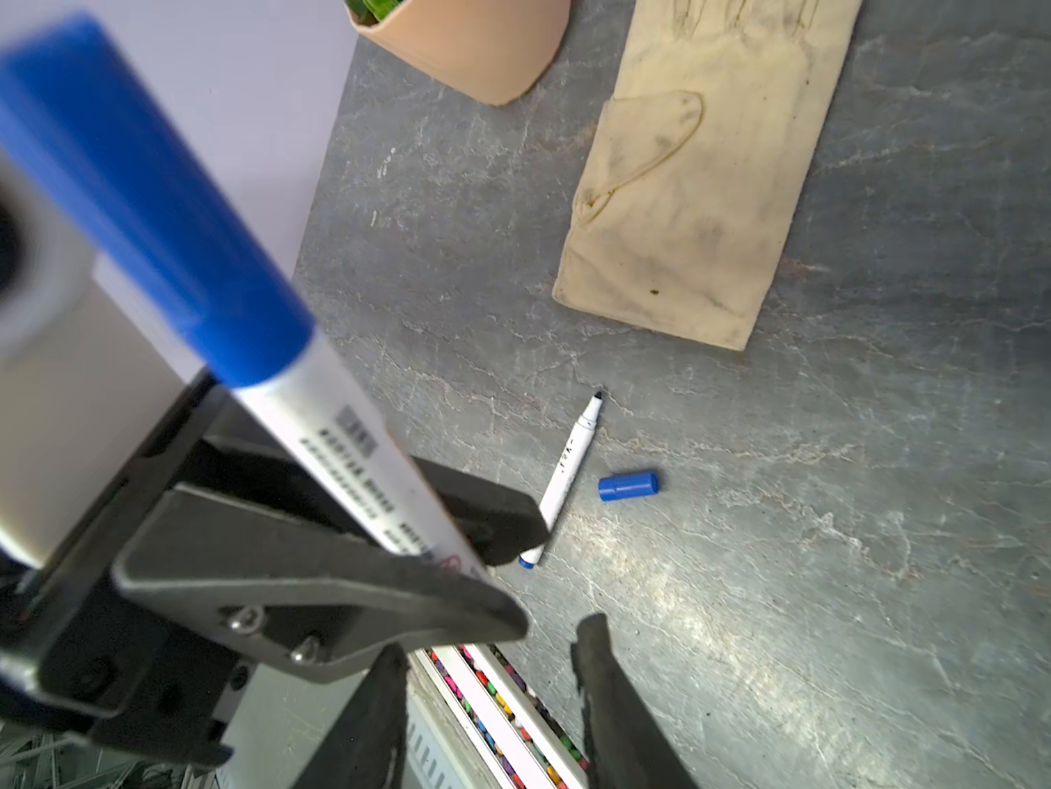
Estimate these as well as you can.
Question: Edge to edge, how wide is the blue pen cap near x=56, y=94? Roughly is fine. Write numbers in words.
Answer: thirteen millimetres

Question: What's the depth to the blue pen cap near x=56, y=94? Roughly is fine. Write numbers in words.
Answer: forty millimetres

